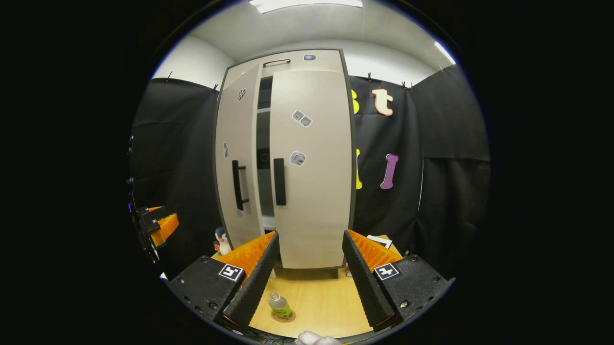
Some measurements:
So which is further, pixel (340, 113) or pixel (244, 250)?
I think pixel (340, 113).
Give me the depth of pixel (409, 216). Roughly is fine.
I'd estimate 1.04 meters.
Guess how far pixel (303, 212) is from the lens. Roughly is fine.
It's 0.44 meters away.
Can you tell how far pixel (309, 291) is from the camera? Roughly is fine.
Its depth is about 0.45 meters.
